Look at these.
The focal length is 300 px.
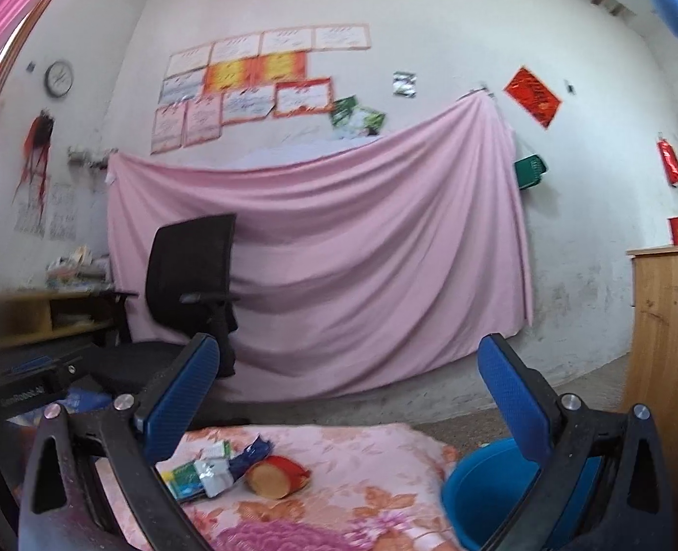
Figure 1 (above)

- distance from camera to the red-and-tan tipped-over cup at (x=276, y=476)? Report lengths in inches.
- 10.4 inches
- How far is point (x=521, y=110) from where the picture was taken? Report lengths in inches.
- 46.9 inches
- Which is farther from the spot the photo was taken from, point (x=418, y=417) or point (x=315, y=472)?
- Point (x=418, y=417)
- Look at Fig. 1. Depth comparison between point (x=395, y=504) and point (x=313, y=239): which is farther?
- Point (x=313, y=239)
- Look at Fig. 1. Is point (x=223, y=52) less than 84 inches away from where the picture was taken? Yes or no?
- Yes
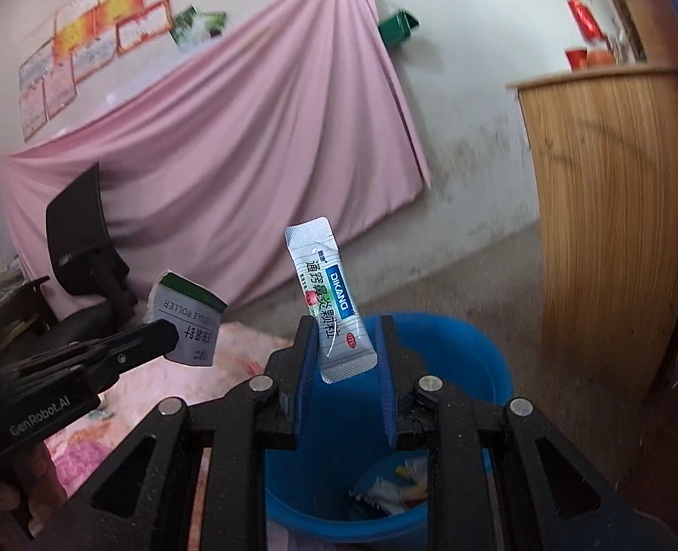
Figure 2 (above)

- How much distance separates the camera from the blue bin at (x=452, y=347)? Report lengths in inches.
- 11.8 inches
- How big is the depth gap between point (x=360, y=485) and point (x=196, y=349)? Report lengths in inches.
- 9.3 inches
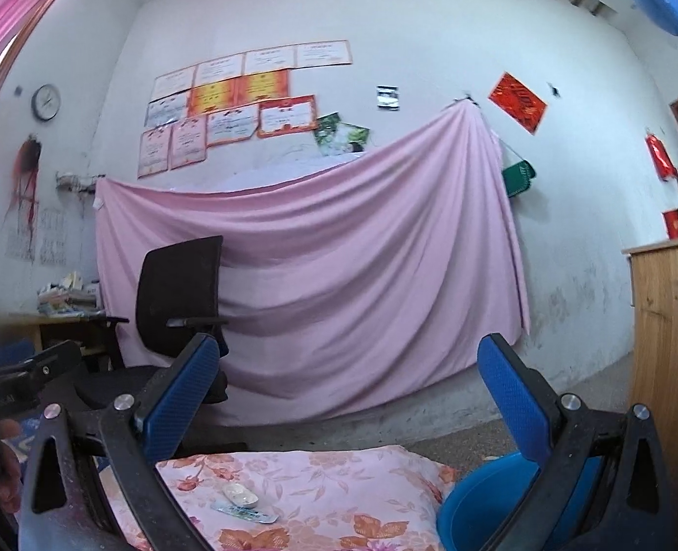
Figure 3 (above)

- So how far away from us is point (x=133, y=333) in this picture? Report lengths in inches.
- 40.8 inches
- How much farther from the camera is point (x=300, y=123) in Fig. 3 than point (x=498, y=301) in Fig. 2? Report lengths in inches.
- 7.9 inches
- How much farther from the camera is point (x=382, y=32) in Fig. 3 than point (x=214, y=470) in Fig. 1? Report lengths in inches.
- 39.4 inches
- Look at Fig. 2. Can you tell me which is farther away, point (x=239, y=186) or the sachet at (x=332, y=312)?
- Point (x=239, y=186)
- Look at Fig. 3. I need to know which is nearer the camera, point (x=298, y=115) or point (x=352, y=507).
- Point (x=352, y=507)
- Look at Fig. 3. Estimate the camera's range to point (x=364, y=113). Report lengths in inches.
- 48.3 inches
